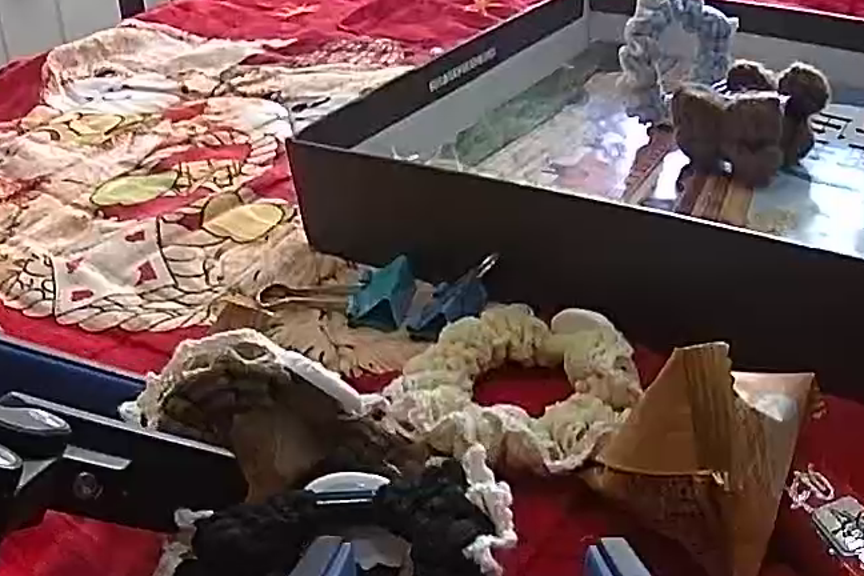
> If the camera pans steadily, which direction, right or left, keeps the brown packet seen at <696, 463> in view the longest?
Right.
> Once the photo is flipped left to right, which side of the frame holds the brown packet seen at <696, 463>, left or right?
Left.
